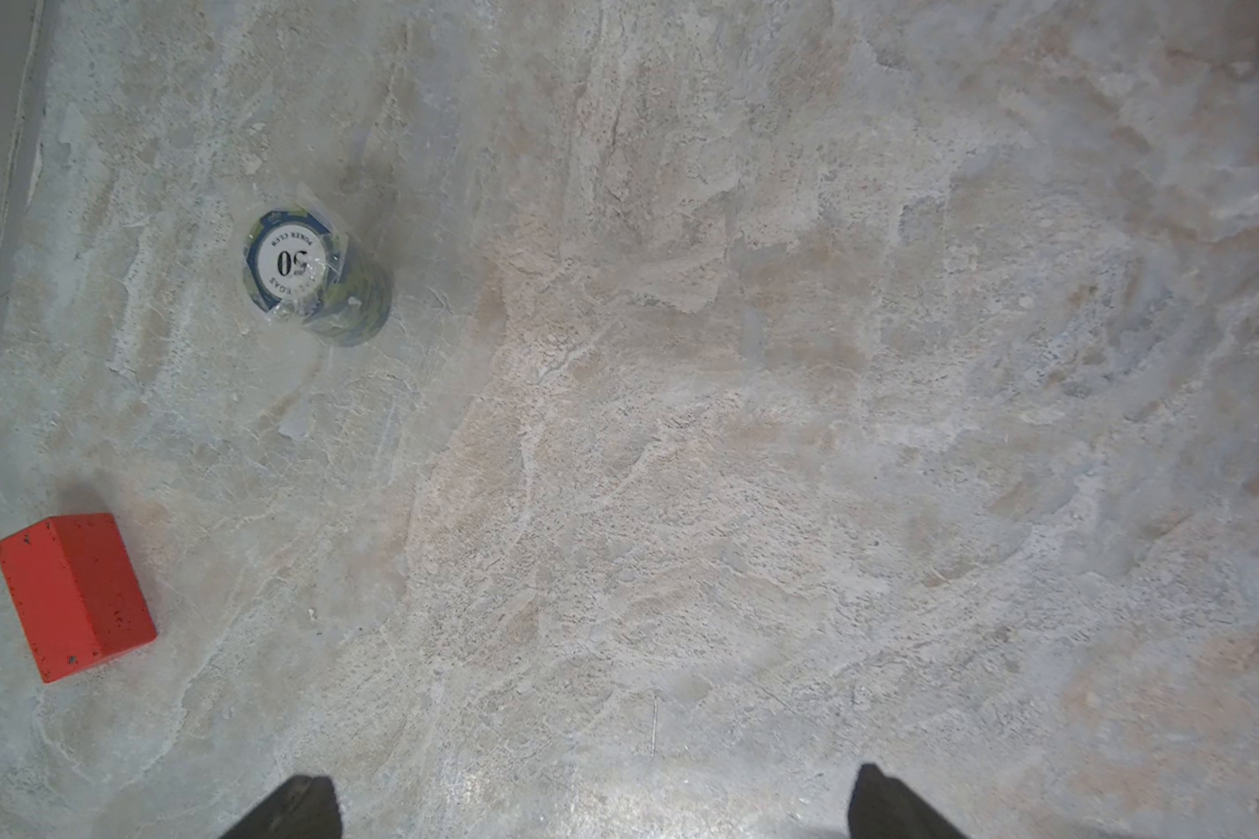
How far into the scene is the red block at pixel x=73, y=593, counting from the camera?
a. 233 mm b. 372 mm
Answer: a.
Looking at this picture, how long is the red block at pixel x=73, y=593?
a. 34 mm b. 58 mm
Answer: b.
